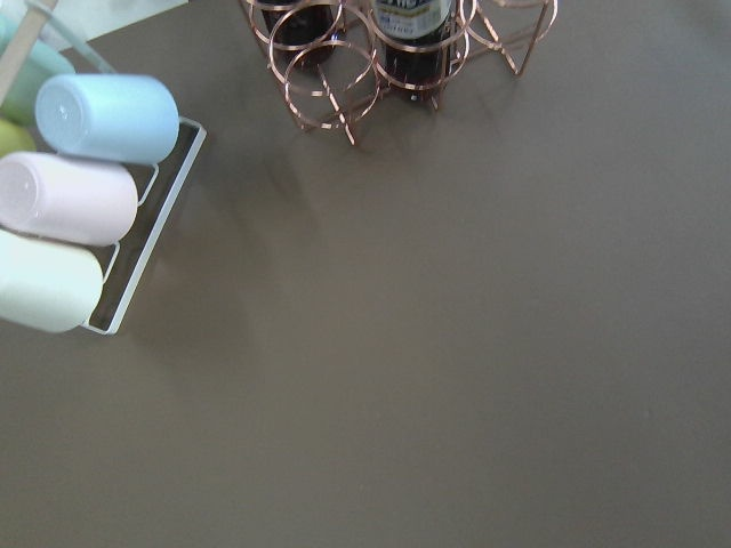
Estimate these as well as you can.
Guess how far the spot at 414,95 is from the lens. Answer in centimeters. 52
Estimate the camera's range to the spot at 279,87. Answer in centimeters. 53
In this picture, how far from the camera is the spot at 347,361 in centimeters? 49
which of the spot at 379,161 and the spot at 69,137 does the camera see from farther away spot at 379,161
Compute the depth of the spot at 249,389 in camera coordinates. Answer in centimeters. 49
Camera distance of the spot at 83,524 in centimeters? 48
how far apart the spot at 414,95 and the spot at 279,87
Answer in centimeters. 14
